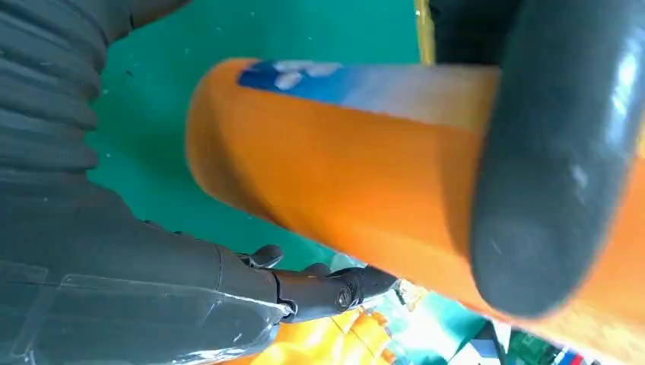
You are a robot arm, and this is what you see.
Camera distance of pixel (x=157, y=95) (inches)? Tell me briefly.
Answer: The z-distance from the camera to pixel (x=157, y=95) is 7.4in.
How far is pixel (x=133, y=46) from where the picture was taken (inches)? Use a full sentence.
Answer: Relative to the camera, pixel (x=133, y=46) sits at a depth of 6.7in.
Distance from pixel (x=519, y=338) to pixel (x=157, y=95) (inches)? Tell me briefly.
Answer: The distance separating pixel (x=157, y=95) and pixel (x=519, y=338) is roughly 94.7in.
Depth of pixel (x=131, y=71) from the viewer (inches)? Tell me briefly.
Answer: By my estimate, pixel (x=131, y=71) is 6.9in from the camera.
